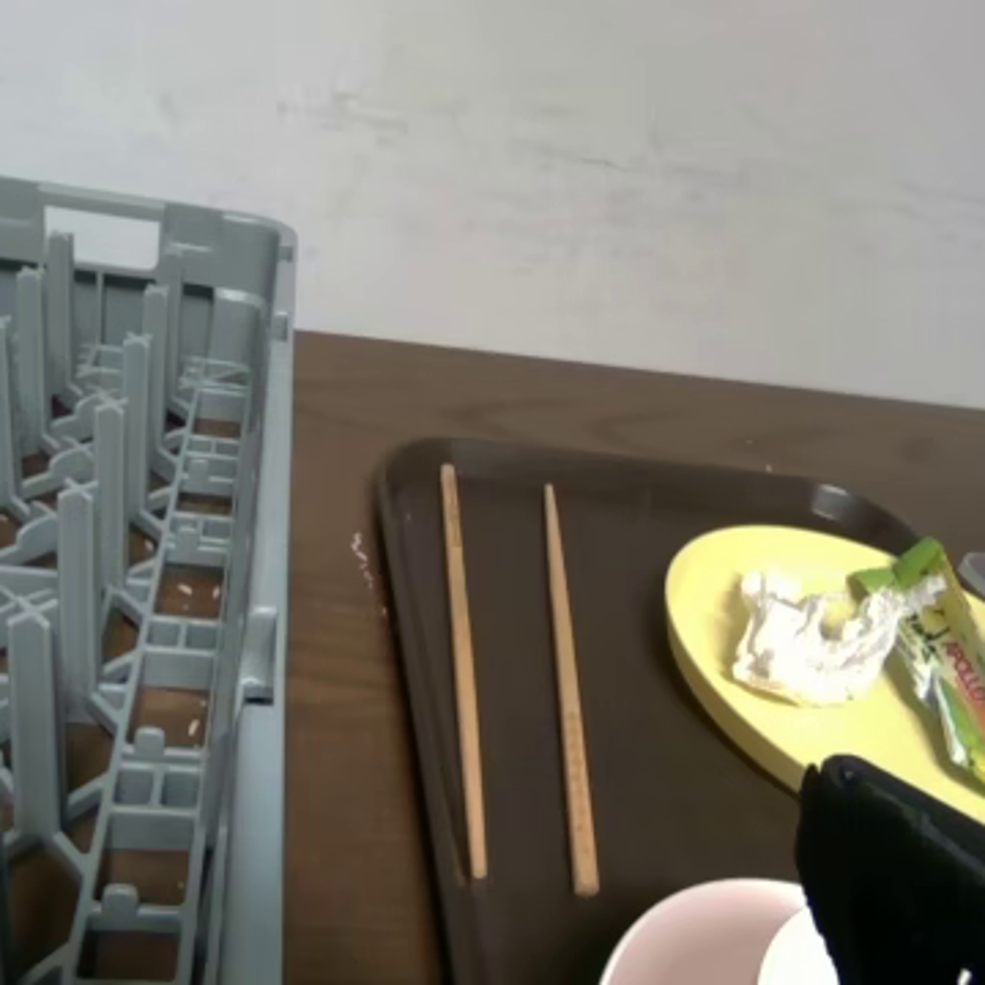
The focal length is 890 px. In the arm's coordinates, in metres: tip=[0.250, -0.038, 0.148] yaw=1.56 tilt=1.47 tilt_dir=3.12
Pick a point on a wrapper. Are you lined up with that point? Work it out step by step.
Wrapper: pixel (967, 688)
Where the gripper would land if lowered vertically: below the picture
Offset right in the picture ≈ 0.273 m
Offset up in the picture ≈ 0.203 m
Picture right, in the arm's axes = (cos(yaw), sin(yaw)) = (cos(1.56), sin(1.56)) = (0.011, 1.000)
Picture up, in the arm's axes = (-sin(yaw), cos(yaw)) = (-1.000, 0.011)
Move = offset right × picture right + offset up × picture up = 0.273 × (0.011, 1.000) + 0.203 × (-1.000, 0.011) = (-0.200, 0.275) m
New position = tip + move = (0.250, -0.038) + (-0.200, 0.275) = (0.050, 0.237) m
Distance to move = √((-0.200)² + 0.275²) = 0.340 m
Lined up (within 0.02 m)? 0.340 ≥ 0.02, so no
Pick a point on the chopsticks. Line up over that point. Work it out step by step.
Chopsticks: pixel (463, 668)
Where the gripper would land if lowered vertically: below the picture
Offset right in the picture ≈ 0.064 m
Offset up in the picture ≈ 0.194 m
Picture right, in the arm's axes = (cos(yaw), sin(yaw)) = (cos(1.56), sin(1.56)) = (0.011, 1.000)
Picture up, in the arm's axes = (-sin(yaw), cos(yaw)) = (-1.000, 0.011)
Move = offset right × picture right + offset up × picture up = 0.064 × (0.011, 1.000) + 0.194 × (-1.000, 0.011) = (-0.193, 0.066) m
New position = tip + move = (0.250, -0.038) + (-0.193, 0.066) = (0.057, 0.028) m
Distance to move = √((-0.193)² + 0.066²) = 0.204 m
Already lined up (within 0.02 m)? 0.204 ≥ 0.02, so no
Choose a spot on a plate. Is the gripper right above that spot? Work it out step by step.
Plate: pixel (857, 715)
Where the gripper would land if lowered vertically: below the picture
Offset right in the picture ≈ 0.228 m
Offset up in the picture ≈ 0.194 m
Picture right, in the arm's axes = (cos(yaw), sin(yaw)) = (cos(1.56), sin(1.56)) = (0.011, 1.000)
Picture up, in the arm's axes = (-sin(yaw), cos(yaw)) = (-1.000, 0.011)
Move = offset right × picture right + offset up × picture up = 0.228 × (0.011, 1.000) + 0.194 × (-1.000, 0.011) = (-0.191, 0.230) m
New position = tip + move = (0.250, -0.038) + (-0.191, 0.230) = (0.059, 0.192) m
Distance to move = √((-0.191)² + 0.230²) = 0.299 m
Lined up (within 0.02 m)? 0.299 ≥ 0.02, so no
